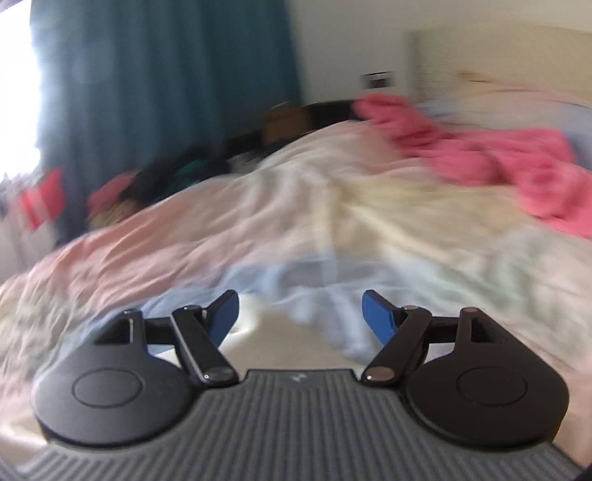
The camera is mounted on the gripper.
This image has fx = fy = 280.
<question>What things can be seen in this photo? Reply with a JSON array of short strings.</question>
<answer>["black gripper", "bed with pastel bedding", "bright pink cloth", "blue-grey curtain", "headboard", "wall"]</answer>
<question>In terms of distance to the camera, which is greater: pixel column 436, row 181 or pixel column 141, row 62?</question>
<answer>Pixel column 141, row 62</answer>
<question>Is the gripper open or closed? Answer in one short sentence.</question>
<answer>The gripper is open, with a wide gap between its two fingers.</answer>
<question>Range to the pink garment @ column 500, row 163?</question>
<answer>43 cm</answer>
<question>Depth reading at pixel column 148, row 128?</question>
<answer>130 cm</answer>
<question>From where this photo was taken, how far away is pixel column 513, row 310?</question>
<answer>20 cm</answer>
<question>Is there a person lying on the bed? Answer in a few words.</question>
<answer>No, nobody is visible.</answer>
